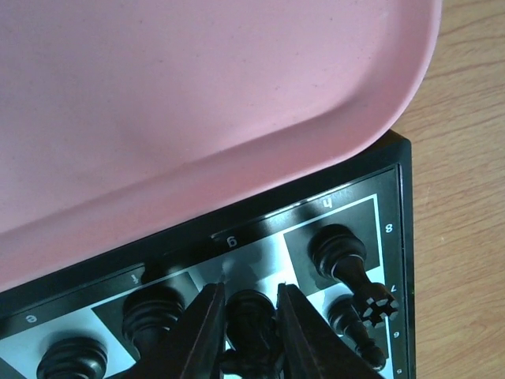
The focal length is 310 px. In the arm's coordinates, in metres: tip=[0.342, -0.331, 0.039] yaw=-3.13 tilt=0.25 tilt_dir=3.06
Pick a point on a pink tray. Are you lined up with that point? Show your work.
Pink tray: at (197, 118)
Spot straight below the gripper: (251, 302)
Offset right in the picture ~ -0.010 m
Offset up in the picture ~ 0.052 m
Picture right, in the arm's axes = (cos(yaw), sin(yaw)) = (cos(-3.13), sin(-3.13)) = (-1.000, -0.012)
Picture up, in the arm's axes = (-sin(yaw), cos(yaw)) = (0.012, -1.000)
Move = offset right * picture right + offset up * picture up = -0.010 * (-1.000, -0.012) + 0.052 * (0.012, -1.000) = (0.011, -0.052) m
Goal = tip + move = (0.342, -0.331) + (0.011, -0.052) = (0.353, -0.383) m
Distance to move = sqrt(0.011**2 + (-0.052)**2) = 0.053 m
Lined up (within 0.02 m)? 0.053 >= 0.02, so no
